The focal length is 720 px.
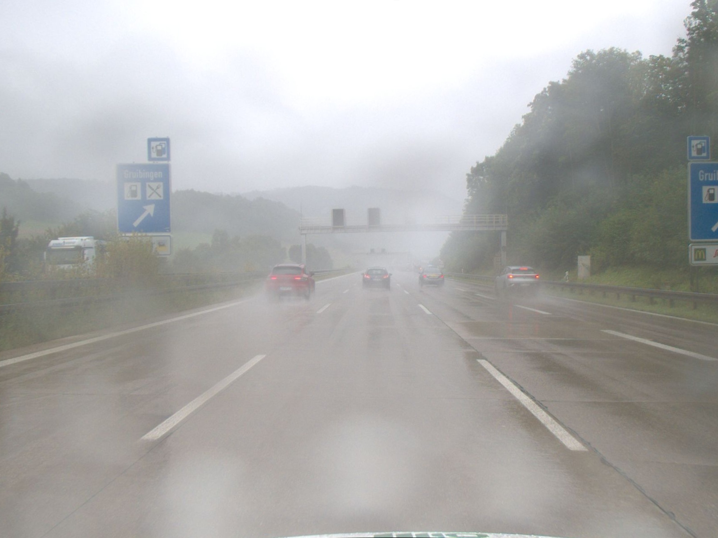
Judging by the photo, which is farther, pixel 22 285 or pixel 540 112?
pixel 540 112

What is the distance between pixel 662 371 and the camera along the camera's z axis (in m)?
26.7

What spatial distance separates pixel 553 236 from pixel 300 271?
3188 cm

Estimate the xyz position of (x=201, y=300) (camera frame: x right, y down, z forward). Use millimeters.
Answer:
(-5907, 1118, 27472)

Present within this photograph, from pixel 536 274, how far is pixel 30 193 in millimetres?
23570

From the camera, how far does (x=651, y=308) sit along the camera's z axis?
26.4 metres

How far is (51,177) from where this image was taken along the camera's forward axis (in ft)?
85.8

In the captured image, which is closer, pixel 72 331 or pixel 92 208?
pixel 72 331

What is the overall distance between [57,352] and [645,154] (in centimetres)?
2175

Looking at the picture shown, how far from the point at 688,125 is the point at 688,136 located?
405 millimetres

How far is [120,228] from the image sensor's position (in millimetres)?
27184

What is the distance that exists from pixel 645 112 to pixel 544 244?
29747 millimetres

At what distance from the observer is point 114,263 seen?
26990 mm

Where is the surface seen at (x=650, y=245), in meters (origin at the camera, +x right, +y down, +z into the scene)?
(11.10, -0.84, 27.09)

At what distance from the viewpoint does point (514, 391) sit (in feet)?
30.0

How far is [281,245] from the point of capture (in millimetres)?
27998

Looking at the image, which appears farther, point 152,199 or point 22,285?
point 152,199

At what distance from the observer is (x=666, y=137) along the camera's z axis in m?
26.6

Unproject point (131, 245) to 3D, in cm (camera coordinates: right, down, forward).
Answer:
(-841, -85, 2725)

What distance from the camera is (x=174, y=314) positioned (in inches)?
1076

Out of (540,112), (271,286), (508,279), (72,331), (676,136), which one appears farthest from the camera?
(540,112)

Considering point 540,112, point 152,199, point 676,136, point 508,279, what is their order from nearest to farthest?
point 676,136 < point 152,199 < point 508,279 < point 540,112

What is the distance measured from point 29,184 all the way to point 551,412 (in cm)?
2327
